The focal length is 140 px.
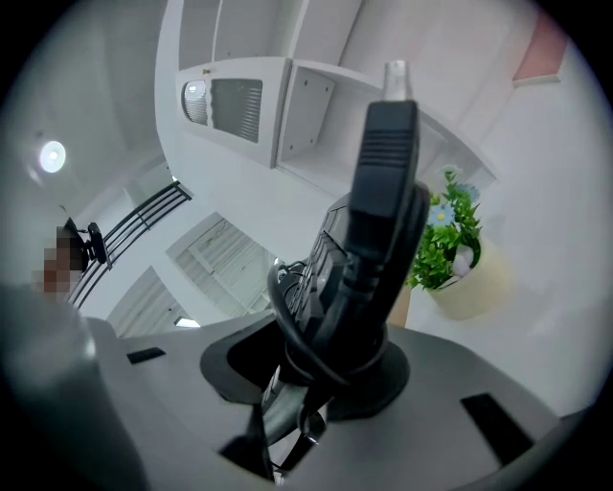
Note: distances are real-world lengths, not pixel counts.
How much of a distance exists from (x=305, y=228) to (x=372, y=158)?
1.545 feet

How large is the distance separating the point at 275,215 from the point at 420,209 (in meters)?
0.529

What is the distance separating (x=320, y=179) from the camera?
1.446 ft

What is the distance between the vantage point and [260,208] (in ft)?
1.823

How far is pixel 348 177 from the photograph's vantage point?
0.408 meters

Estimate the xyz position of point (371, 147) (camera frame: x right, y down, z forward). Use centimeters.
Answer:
(2.2, -3.1, 4.0)

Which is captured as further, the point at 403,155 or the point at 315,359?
the point at 315,359

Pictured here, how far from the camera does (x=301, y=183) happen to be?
0.467 meters

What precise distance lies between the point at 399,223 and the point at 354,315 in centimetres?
3.9

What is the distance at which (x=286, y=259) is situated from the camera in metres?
0.584

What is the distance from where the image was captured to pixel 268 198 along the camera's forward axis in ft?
1.730

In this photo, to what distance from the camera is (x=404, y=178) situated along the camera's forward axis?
0.120 ft

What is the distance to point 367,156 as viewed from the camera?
0.041 m

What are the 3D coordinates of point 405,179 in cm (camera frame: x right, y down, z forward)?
(3.1, -1.9, 3.7)
